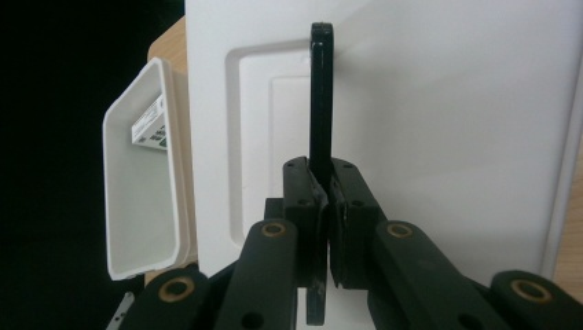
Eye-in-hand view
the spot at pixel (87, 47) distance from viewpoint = 1089 mm
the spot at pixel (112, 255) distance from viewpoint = 382 mm
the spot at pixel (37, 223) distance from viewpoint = 975 mm
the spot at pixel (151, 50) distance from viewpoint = 635 mm
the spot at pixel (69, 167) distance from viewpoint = 1034 mm
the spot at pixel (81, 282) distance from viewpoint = 1027 mm
